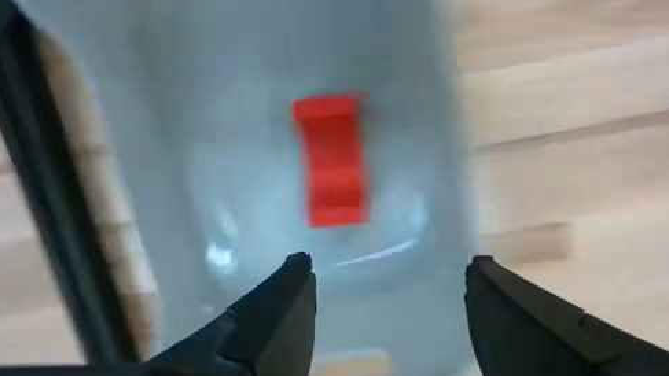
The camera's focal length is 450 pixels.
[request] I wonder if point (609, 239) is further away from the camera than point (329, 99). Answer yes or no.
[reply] yes
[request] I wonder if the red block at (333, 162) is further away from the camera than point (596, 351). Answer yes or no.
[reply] yes
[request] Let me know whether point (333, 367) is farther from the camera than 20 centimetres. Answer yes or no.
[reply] yes
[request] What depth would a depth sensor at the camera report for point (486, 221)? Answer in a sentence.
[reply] The camera sees point (486, 221) at a depth of 24 centimetres.
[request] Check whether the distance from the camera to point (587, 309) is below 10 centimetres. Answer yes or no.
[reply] no
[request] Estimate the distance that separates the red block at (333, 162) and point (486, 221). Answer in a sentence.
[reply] The real-world distance between the red block at (333, 162) and point (486, 221) is approximately 9 centimetres.
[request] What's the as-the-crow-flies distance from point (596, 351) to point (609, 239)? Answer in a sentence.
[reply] The vector from point (596, 351) to point (609, 239) has a length of 21 centimetres.
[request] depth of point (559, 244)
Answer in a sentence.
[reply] Point (559, 244) has a depth from the camera of 24 centimetres.
